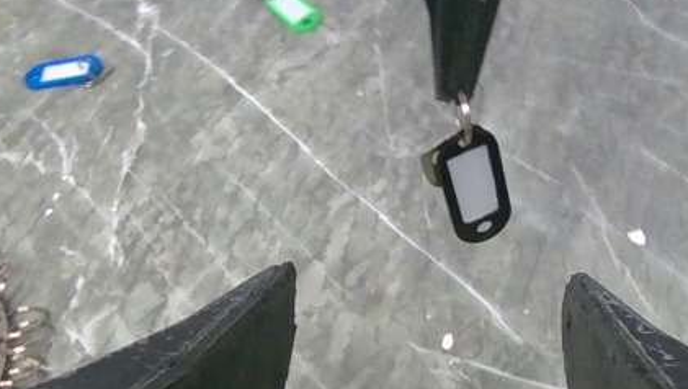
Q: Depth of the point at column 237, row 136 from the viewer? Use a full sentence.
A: The camera sees the point at column 237, row 136 at a depth of 41.6 cm.
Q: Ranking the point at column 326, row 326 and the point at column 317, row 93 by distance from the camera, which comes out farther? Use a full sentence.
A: Depth comparison of the point at column 326, row 326 and the point at column 317, row 93: the farther is the point at column 317, row 93.
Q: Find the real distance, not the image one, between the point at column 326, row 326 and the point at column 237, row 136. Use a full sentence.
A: A straight line from the point at column 326, row 326 to the point at column 237, row 136 would be 13.9 cm long.
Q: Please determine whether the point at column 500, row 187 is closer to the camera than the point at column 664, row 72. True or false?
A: True.
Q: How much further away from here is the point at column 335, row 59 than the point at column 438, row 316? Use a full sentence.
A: Compared with the point at column 438, row 316, the point at column 335, row 59 is farther from the lens by 12.8 cm.
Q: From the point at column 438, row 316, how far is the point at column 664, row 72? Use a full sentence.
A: The point at column 664, row 72 lies at a distance from the point at column 438, row 316 of about 20.7 cm.
